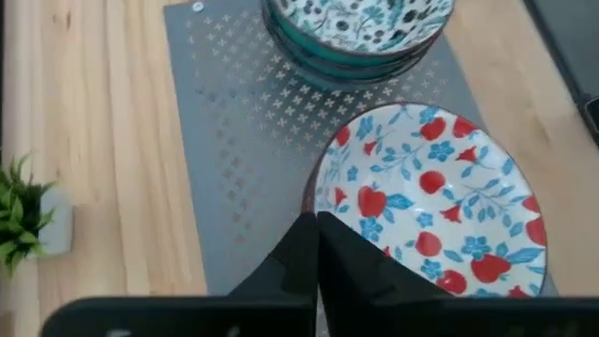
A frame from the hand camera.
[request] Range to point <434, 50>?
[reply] That's 0.291 metres.
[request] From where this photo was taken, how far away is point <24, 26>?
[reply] Close to 0.450 metres.
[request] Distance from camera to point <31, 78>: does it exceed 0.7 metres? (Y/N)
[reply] N
